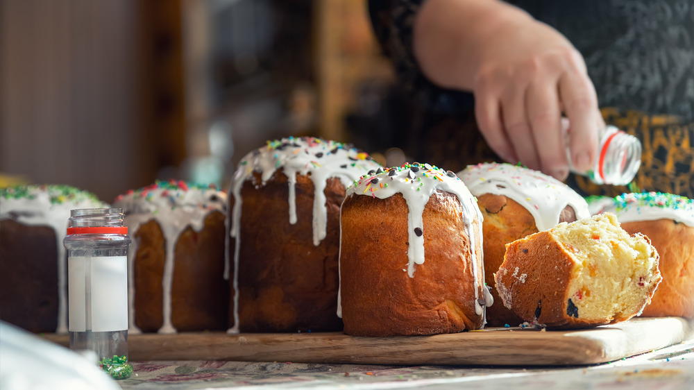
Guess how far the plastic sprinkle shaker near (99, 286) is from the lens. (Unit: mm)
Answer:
572 mm.
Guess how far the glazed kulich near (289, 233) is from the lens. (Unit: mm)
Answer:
662 mm.
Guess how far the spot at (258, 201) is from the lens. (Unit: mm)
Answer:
676 mm.
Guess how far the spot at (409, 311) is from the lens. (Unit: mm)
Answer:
584 mm.
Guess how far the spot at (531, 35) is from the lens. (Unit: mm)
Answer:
717 mm.
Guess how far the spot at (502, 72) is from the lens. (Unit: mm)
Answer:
709 mm.
